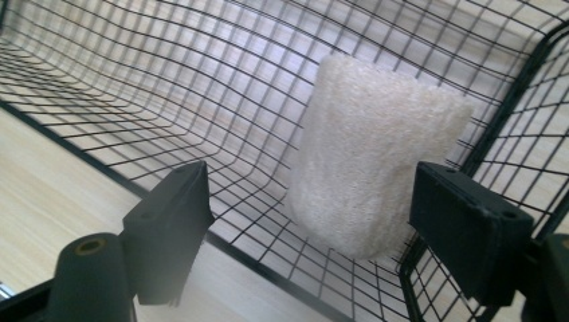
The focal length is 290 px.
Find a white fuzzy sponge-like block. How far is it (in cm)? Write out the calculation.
Pixel: (384, 122)
Endpoints: (338, 251), (400, 75)
Apparent size = √((400 − 338)² + (251 − 75)²) = 187 px
Physical size ≈ 7.1 cm
Depth = focal length × physical size ÷ apparent size = 290 × 7.1 ÷ 187 = 11.0 cm
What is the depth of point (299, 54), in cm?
17.7
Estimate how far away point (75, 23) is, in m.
0.223
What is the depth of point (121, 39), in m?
0.213
